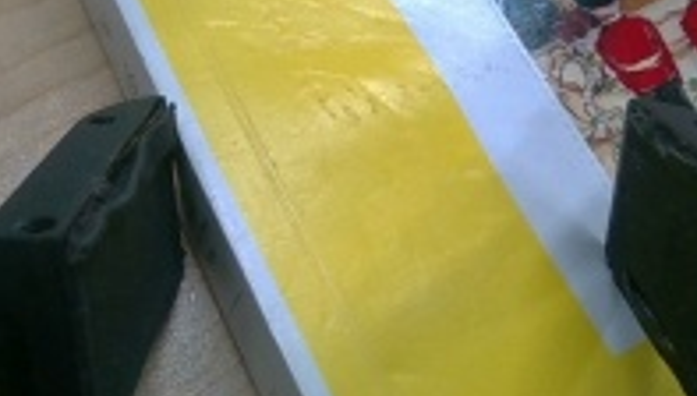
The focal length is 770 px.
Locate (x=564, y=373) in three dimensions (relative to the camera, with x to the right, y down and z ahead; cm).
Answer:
(2.8, 2.2, 10.0)

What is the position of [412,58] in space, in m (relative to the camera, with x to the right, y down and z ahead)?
(0.010, -0.021, 0.116)

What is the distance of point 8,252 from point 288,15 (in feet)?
0.199

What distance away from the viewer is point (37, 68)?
11.6 centimetres

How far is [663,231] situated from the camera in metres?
0.088

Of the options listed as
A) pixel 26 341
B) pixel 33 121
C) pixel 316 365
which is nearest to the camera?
pixel 26 341

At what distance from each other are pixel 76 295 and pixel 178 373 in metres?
0.037

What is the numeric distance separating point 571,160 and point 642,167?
0.077 ft

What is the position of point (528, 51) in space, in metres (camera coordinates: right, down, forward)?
(0.029, -0.024, 0.122)

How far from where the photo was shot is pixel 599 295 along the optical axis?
0.326 ft

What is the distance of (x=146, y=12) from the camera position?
108mm

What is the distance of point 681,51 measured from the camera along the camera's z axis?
5.11 inches

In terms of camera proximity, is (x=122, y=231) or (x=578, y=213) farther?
(x=578, y=213)

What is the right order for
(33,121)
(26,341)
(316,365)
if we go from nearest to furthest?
(26,341) < (316,365) < (33,121)

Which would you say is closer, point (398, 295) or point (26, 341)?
point (26, 341)

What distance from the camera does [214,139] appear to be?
101mm

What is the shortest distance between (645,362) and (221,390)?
0.054 meters

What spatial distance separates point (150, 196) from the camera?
0.276 feet

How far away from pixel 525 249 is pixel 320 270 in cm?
2.9

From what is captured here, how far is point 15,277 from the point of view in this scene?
0.220 ft

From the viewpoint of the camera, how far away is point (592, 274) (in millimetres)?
102

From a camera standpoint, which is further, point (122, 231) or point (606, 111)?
point (606, 111)

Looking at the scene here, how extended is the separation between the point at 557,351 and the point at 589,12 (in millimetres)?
60
